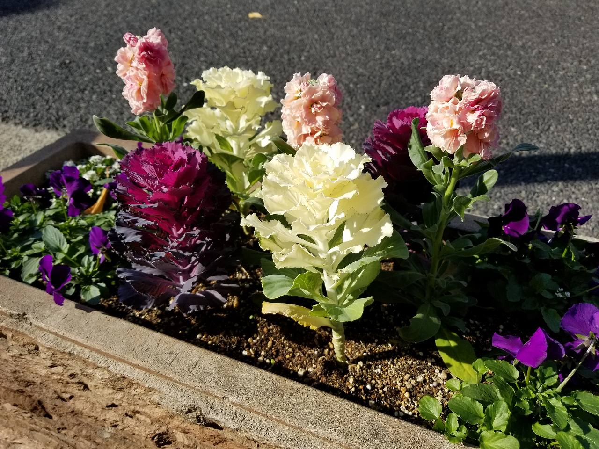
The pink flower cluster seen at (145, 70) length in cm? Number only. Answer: 11.5
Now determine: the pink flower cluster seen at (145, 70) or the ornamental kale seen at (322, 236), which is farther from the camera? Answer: pink flower cluster
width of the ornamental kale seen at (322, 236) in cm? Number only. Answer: 17.8
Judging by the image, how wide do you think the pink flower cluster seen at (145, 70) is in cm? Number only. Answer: 8.1
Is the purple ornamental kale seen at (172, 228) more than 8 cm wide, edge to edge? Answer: yes
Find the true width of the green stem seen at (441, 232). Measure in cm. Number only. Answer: 0.9
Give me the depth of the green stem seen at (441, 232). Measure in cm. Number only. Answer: 90.5
